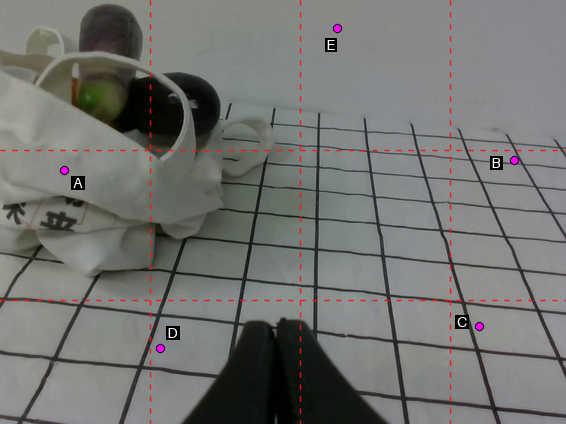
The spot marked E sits 0.549 metres from the camera.
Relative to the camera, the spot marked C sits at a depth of 0.354 metres.
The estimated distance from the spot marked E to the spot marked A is 0.358 metres.
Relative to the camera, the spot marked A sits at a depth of 0.281 metres.
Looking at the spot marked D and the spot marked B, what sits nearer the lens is the spot marked D.
